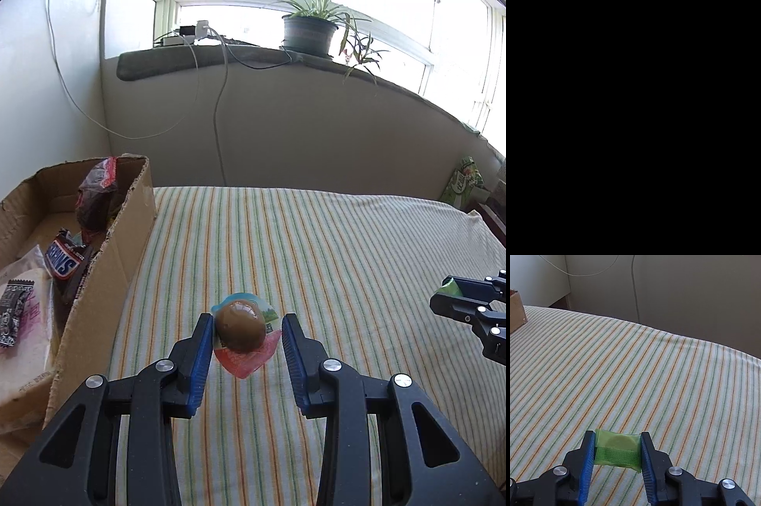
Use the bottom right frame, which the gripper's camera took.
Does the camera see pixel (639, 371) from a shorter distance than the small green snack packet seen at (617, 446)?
nope

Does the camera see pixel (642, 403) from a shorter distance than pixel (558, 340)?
yep

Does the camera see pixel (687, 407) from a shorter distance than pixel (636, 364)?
yep

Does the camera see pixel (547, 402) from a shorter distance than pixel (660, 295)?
yep

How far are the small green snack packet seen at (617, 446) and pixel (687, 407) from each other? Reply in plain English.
My estimate is 9.1 cm.

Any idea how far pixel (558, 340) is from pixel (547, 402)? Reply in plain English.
I'd say 10.2 cm.

